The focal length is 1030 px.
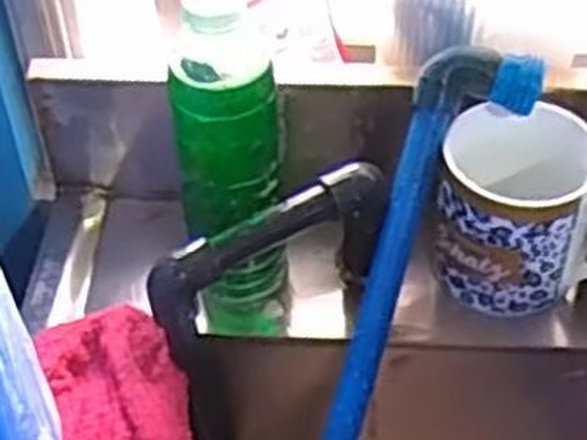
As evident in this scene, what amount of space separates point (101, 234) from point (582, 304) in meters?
0.316

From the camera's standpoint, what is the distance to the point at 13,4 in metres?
0.674

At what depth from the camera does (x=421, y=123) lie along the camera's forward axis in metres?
0.600

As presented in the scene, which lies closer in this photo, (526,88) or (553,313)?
(526,88)

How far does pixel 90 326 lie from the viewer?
60.6 centimetres

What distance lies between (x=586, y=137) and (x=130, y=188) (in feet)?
0.991

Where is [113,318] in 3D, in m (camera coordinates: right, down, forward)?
(-0.104, 0.057, 0.593)

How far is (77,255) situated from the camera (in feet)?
2.224

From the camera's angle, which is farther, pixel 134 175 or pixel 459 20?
pixel 134 175

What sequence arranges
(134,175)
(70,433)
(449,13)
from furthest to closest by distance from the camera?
(134,175) → (449,13) → (70,433)

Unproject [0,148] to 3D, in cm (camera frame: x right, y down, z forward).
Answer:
(-20.4, -4.9, 72.2)

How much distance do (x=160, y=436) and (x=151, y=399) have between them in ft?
0.086

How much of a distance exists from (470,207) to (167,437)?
20.9 cm

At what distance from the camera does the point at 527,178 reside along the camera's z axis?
63.0 centimetres

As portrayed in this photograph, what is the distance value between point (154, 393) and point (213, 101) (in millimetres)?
166

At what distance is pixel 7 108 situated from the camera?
2.321 ft

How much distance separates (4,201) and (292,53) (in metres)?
0.231

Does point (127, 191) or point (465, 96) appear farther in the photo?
point (127, 191)

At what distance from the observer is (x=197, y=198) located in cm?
59.3

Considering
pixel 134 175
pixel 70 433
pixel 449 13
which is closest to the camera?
pixel 70 433

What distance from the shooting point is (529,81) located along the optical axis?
1.921 ft

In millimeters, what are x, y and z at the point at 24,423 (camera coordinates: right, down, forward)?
(-76, 58, 292)

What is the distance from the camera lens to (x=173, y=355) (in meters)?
0.598
